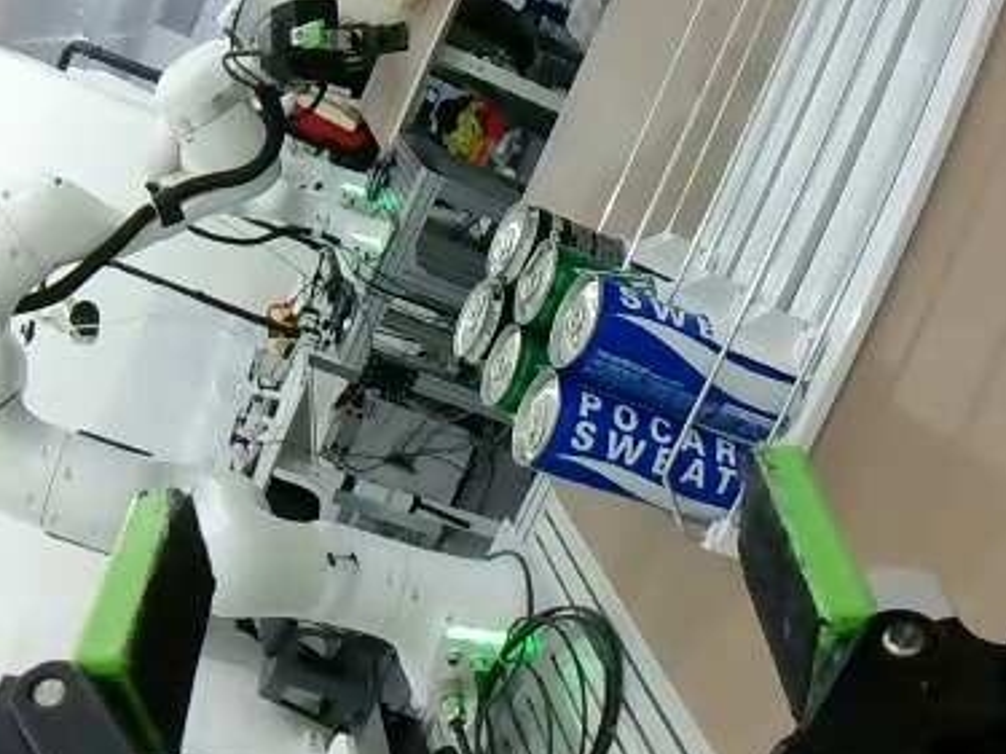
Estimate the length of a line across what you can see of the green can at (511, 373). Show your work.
Physical size ~ 4.8 cm
Endpoints: (494, 408), (531, 334)
Size in the image = sqrt((531 - 494)**2 + (408 - 334)**2) = 83 px
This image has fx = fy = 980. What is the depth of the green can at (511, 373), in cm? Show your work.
Distance = focal length * physical size / size in the image = 980 * 4.8 / 83 = 56.7 cm
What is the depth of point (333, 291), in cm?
297.3
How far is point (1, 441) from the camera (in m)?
0.89
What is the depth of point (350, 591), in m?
0.97
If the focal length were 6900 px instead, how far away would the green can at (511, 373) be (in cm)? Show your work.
Distance = focal length * physical size / size in the image = 6900 * 4.8 / 83 = 399.0 cm
